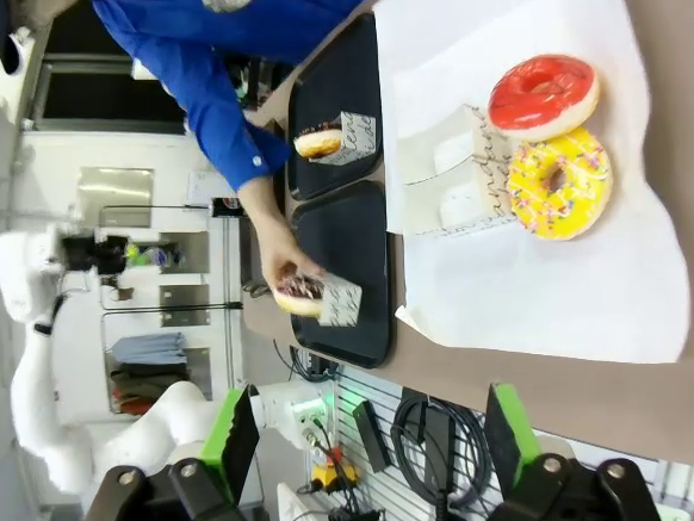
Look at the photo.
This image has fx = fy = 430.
[request] If you measured straight from the spot at pixel 64,216 to the spot at pixel 570,306 with a ruler, what would you get? Measure in cm. Answer in a sentence.
[reply] The straight-line distance between the spot at pixel 64,216 and the spot at pixel 570,306 is 405 centimeters.
[request] How far away does the spot at pixel 64,216 sit from the point where this was shot? Measure in cm. Answer in a sentence.
[reply] The range from the camera to the spot at pixel 64,216 is 329 centimeters.
[request] How far away does the spot at pixel 677,427 sit from the point where this was shot? Measure in cm. Answer in a sentence.
[reply] Along the camera's viewing axis, the spot at pixel 677,427 is 23 centimeters out.
[request] Depth order question: does the spot at pixel 66,516 come after the spot at pixel 570,306 going away from the camera?
[reply] yes
[request] Tell me the distance between the camera and the spot at pixel 222,308. Measure in cm. Answer in a sentence.
[reply] The spot at pixel 222,308 lies at roughly 400 centimeters from the camera.
[request] How far does the spot at pixel 677,427 sit from the spot at pixel 222,308? Measure in cm. Answer in a sentence.
[reply] The Euclidean distance from the spot at pixel 222,308 to the spot at pixel 677,427 measures 404 centimeters.
[request] What distance separates the spot at pixel 125,345 from the camera? Measure in cm. Answer in a sentence.
[reply] The spot at pixel 125,345 appears at a camera distance of 353 centimeters.
[request] Measure the straight-line distance from the spot at pixel 208,224 to the spot at pixel 125,345. Measure in cm. Reply in plain English.
[reply] Straight-line distance, the spot at pixel 208,224 to the spot at pixel 125,345: 137 centimeters.
